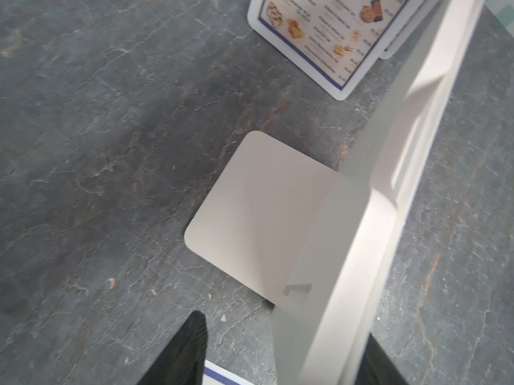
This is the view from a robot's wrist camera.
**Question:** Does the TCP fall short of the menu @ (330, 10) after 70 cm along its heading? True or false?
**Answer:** false

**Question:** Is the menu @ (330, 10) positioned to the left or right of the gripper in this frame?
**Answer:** right

